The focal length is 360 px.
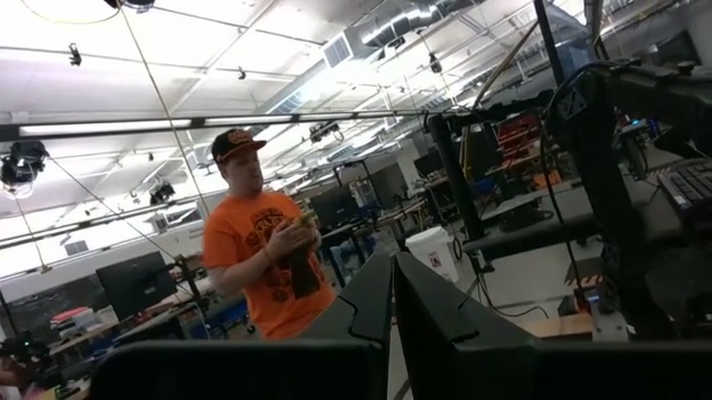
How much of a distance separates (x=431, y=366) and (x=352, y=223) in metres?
4.741

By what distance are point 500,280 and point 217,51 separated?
3446mm

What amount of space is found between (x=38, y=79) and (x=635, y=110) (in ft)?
12.648

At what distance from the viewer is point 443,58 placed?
5.094m

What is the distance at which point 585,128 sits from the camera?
48.6 cm

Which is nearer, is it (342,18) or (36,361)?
(36,361)

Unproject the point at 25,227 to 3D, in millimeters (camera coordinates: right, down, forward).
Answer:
(-3854, 276, 4111)

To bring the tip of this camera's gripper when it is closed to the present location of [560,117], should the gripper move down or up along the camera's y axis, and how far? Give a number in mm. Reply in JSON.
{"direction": "up", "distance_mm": 138}

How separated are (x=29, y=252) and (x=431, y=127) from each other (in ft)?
16.705

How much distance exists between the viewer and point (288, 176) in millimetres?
5455

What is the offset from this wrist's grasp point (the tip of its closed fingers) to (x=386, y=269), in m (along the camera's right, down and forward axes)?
(-0.003, -0.003, -0.020)

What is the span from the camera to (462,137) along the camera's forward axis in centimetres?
109.5

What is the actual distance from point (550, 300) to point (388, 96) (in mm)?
3627

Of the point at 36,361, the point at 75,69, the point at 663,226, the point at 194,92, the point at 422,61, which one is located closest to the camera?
the point at 663,226

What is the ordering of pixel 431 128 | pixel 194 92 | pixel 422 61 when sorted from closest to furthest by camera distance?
pixel 431 128 < pixel 194 92 < pixel 422 61

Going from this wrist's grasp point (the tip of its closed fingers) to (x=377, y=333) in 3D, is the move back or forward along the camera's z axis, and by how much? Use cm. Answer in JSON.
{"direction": "back", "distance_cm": 5.0}

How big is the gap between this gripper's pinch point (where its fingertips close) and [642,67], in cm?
41.6

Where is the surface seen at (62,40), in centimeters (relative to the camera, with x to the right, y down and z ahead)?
(-217.6, -119.7, 261.8)

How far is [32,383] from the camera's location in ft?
7.361

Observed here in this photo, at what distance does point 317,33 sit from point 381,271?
409.1 cm

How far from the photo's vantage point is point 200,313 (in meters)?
3.144

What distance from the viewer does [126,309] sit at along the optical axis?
2.631 meters

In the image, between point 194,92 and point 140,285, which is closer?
point 140,285

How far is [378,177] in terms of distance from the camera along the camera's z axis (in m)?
5.383

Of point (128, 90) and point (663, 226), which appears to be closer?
point (663, 226)

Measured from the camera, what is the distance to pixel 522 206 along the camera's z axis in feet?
3.708

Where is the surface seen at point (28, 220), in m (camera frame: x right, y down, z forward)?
(-3.867, 0.202, 4.166)
